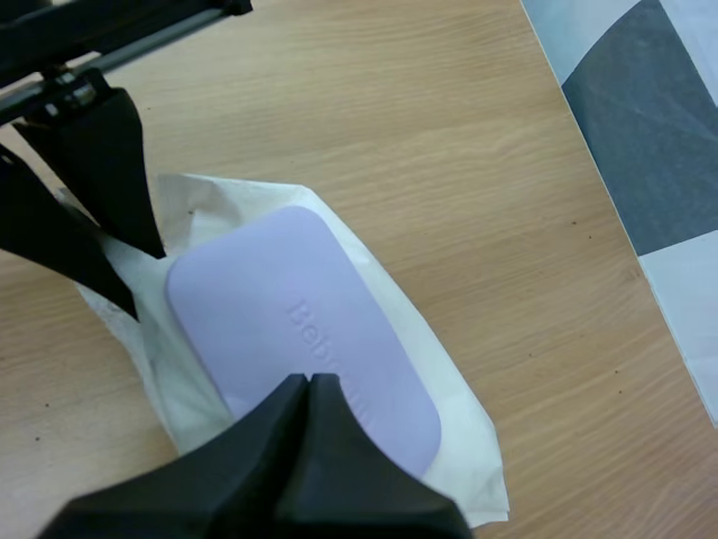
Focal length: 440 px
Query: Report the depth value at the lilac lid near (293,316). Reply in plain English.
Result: Roughly 136mm from the viewpoint.
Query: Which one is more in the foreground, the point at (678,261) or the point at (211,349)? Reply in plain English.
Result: The point at (211,349) is closer to the camera.
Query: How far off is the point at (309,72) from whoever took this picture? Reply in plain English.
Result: 274mm or so.
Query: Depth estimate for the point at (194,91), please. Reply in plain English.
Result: 249mm from the camera.
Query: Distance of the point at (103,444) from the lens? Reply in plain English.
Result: About 192mm.
